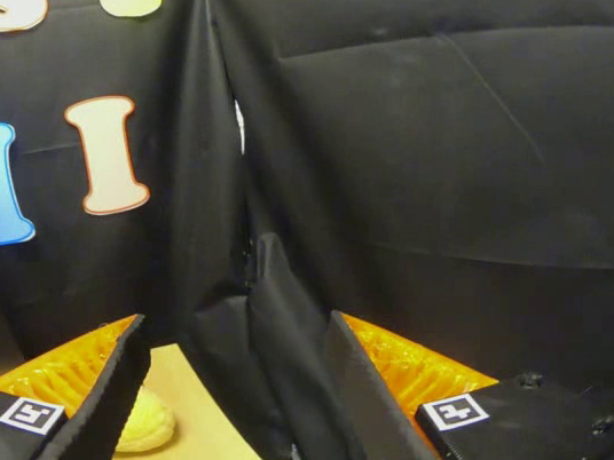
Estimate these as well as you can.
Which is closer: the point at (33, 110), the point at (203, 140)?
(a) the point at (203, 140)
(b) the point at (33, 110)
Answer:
b
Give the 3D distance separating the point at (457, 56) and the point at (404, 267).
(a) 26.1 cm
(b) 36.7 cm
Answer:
b
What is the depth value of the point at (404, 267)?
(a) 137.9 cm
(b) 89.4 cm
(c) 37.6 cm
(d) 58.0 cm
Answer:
d
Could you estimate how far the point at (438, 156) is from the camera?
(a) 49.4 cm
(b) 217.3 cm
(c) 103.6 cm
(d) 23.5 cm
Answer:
a
